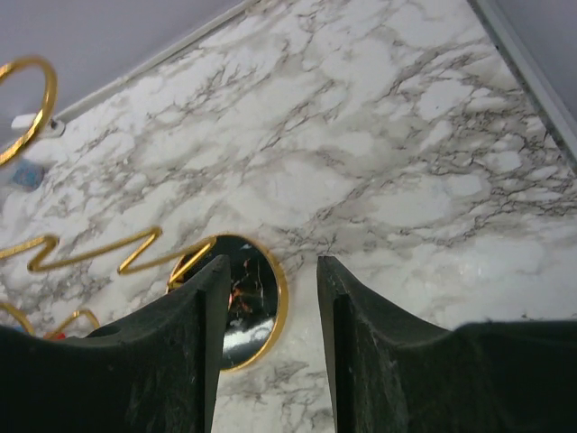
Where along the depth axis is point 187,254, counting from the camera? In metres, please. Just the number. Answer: 0.437
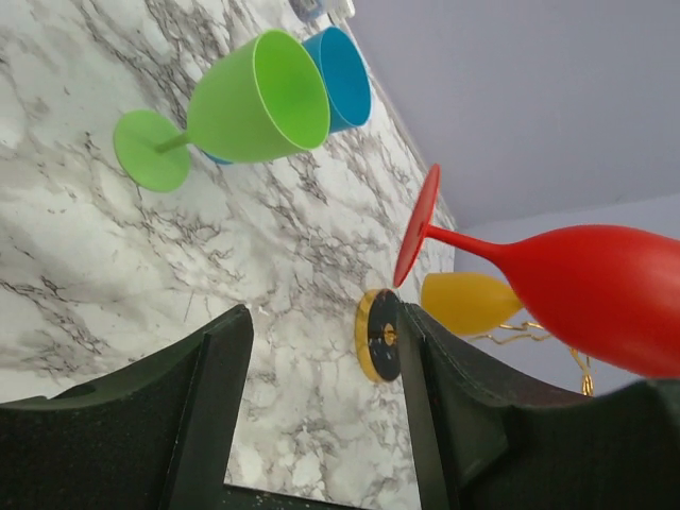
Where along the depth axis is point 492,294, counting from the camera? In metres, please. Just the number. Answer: 0.483
